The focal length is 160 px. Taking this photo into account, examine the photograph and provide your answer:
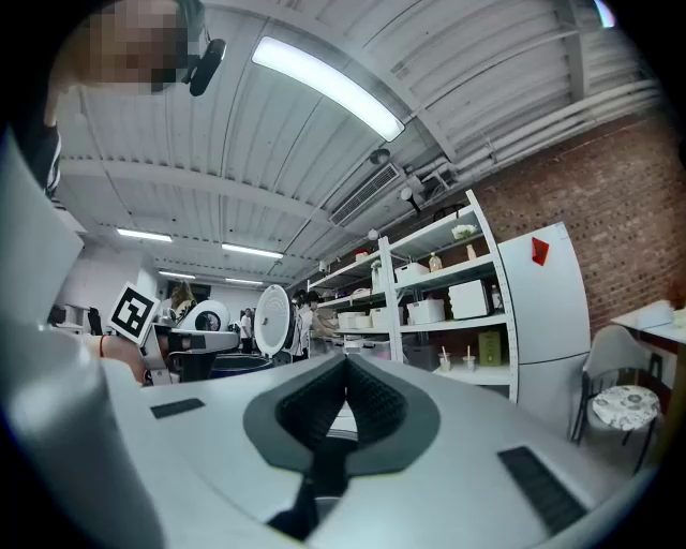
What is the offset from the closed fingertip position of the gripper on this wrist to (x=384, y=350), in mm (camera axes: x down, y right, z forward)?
(663, 367, 1361)

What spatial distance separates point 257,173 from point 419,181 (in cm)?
193.7

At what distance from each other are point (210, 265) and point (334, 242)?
12.765 feet

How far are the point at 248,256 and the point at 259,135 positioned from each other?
3.263 meters

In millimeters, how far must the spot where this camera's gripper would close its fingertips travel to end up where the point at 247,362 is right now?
632

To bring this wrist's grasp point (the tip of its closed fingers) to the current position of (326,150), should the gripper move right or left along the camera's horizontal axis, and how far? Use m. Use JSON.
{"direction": "left", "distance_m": 0.218}

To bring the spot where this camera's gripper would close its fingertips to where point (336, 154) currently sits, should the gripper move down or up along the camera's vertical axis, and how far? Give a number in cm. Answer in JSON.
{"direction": "up", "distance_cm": 141.4}

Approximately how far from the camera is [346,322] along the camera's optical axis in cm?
205.1

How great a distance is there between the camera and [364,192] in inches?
74.08

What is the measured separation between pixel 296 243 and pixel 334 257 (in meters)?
0.926

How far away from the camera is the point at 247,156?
1.400 m

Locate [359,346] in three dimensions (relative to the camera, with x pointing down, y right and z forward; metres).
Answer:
(0.783, 0.140, 1.705)

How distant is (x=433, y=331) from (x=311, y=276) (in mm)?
3582

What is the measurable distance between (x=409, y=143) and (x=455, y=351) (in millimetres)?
2315

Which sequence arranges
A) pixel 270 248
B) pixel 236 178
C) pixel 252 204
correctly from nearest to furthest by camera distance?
pixel 236 178
pixel 252 204
pixel 270 248

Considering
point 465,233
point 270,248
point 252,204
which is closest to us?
point 465,233

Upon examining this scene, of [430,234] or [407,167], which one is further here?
[407,167]

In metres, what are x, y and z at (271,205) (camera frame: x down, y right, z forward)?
(-0.970, -1.031, 2.001)

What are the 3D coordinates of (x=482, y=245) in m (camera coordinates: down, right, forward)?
(-0.327, 1.425, 1.393)

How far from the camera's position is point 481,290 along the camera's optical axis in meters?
0.940

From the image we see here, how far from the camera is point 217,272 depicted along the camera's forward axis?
13.874 feet

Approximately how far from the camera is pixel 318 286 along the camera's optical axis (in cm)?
302.8

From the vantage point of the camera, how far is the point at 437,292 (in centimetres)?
175.0

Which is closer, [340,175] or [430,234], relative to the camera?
[430,234]

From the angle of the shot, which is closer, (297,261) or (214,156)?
(214,156)

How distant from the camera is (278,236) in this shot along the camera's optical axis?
3.125 m

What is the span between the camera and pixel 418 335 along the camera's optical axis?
1796 millimetres
